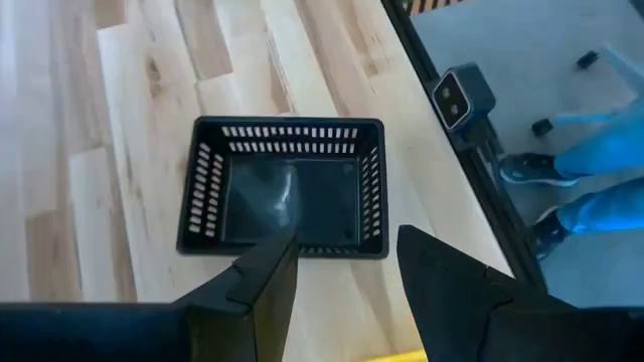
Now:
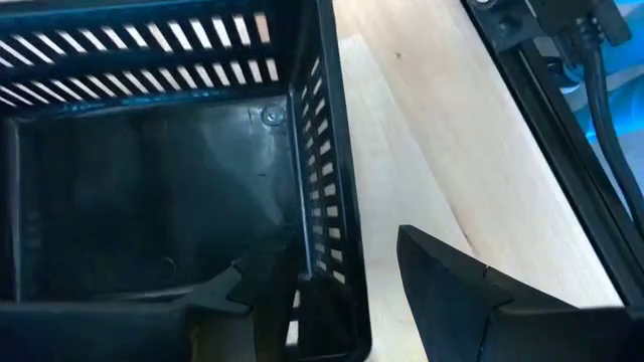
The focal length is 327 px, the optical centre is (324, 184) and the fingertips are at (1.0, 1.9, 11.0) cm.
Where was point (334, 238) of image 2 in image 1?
[375, 217]
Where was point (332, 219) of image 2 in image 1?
[375, 209]
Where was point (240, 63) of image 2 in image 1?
[339, 144]
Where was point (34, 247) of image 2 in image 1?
[236, 212]
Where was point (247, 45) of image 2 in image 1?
[345, 138]
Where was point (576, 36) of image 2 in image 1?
[486, 149]
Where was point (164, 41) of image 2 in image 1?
[309, 134]
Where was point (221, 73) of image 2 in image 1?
[329, 148]
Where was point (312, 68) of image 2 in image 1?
[372, 150]
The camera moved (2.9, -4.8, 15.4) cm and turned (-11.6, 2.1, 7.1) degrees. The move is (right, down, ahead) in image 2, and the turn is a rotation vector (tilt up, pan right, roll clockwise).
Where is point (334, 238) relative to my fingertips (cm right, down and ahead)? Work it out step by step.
In image 1: (375, 217)
Lens distortion: small
With the camera's turn undone = (375, 217) rotated by (11.6, -2.1, -7.1) degrees = (362, 145)
Disparity in y = 145 - 238 = -93 px
Pixels from centre = 145 - 184 = -39 px
Depth = (focal length * move down - pixels from centre * move ahead) / disparity = (327 * (-4.8) - (-39) * 15.4) / (-93) = (-1569.6 - (-600.6)) / (-93) = -969 / (-93) = 10.4 cm
Right of the camera = (x - centre x) * depth / focal length = (334 - 324) * 10.4 / 327 = 0.3 cm
Down from the camera = (y - centre y) * depth / focal length = (238 - 184) * 10.4 / 327 = 1.7 cm
Offset = (right, down, depth) - fingertips = (0.3, 1.7, 10.4) - (1.0, 1.9, 11.0) = (-0.7, -0.2, -0.6) cm
Between the fingers? yes
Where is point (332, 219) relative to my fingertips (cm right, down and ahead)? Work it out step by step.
In image 1: (375, 209)
Lens distortion: small
With the camera's turn undone = (375, 209) rotated by (11.6, -2.1, -7.1) degrees = (362, 137)
Disparity in y = 137 - 219 = -82 px
Pixels from centre = 137 - 184 = -47 px
Depth = (focal length * move down - pixels from centre * move ahead) / disparity = (327 * (-4.8) - (-47) * 15.4) / (-82) = (-1569.6 - (-723.8)) / (-82) = -845.8 / (-82) = 10.3 cm
Right of the camera = (x - centre x) * depth / focal length = (332 - 324) * 10.3 / 327 = 0.3 cm
Down from the camera = (y - centre y) * depth / focal length = (219 - 184) * 10.3 / 327 = 1.1 cm
Offset = (right, down, depth) - fingertips = (0.3, 1.1, 10.3) - (1.0, 1.9, 11.0) = (-0.7, -0.8, -0.7) cm
Between the fingers? yes
